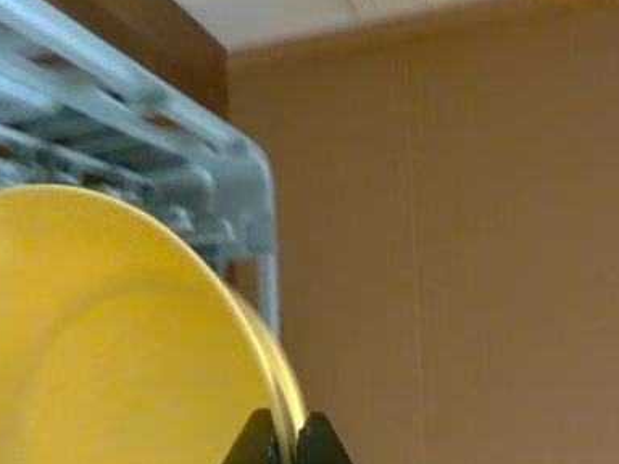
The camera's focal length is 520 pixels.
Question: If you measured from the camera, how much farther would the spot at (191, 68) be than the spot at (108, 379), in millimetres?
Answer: about 331 mm

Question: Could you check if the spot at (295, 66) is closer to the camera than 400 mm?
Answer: no

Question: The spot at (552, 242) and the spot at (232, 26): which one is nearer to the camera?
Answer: the spot at (552, 242)

